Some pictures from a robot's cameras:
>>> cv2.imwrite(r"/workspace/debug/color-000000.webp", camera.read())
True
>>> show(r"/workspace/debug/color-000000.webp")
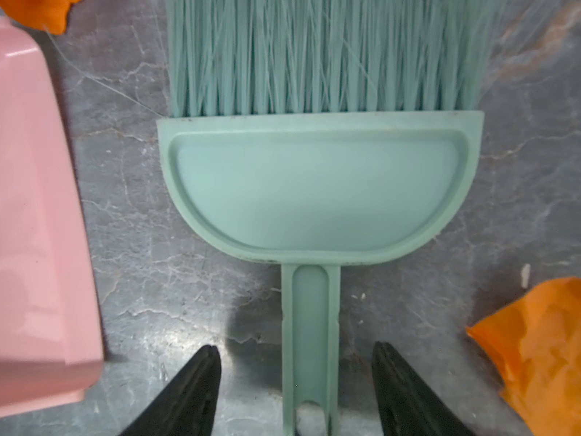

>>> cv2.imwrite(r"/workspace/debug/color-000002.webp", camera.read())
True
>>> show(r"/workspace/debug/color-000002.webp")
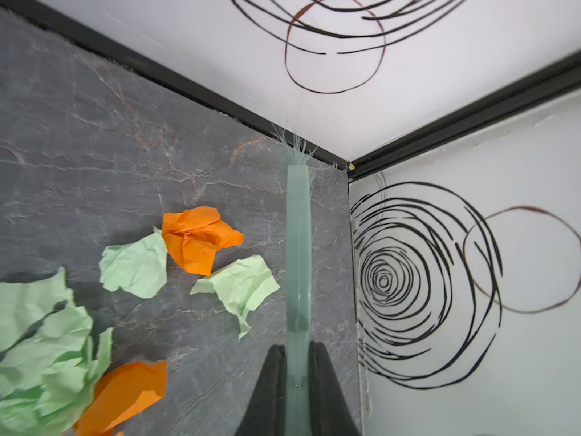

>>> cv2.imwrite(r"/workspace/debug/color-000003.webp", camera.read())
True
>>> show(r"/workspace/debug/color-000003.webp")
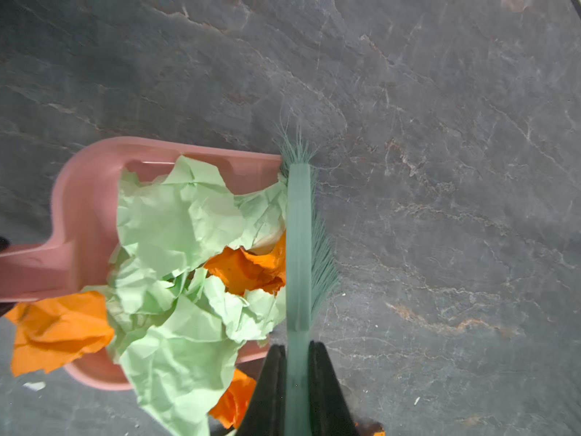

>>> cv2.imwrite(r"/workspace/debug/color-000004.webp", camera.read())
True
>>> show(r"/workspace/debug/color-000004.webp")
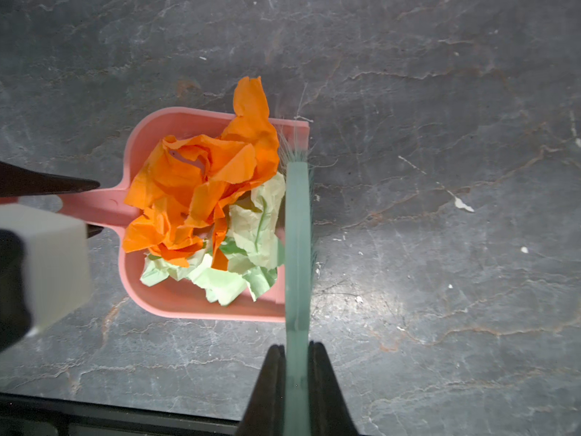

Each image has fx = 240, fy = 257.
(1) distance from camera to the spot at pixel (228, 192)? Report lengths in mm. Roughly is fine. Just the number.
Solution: 155
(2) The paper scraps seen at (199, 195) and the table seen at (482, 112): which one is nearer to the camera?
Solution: paper scraps
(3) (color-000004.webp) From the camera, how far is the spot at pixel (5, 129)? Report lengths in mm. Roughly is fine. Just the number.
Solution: 222
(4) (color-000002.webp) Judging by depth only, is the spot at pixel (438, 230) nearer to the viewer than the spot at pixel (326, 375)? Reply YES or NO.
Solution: NO
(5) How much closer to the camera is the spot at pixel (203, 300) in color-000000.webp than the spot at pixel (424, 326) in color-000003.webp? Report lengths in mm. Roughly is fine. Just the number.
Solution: 132
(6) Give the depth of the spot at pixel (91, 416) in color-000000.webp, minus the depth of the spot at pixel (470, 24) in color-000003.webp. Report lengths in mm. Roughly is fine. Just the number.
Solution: -96
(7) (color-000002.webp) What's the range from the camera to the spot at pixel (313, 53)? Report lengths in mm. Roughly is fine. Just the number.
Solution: 287
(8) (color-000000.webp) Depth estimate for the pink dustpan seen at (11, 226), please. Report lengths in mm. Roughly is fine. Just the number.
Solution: 115
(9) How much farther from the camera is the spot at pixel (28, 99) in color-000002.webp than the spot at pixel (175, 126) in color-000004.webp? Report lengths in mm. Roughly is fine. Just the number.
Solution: 30
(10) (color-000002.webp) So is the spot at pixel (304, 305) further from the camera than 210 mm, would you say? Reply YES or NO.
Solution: NO
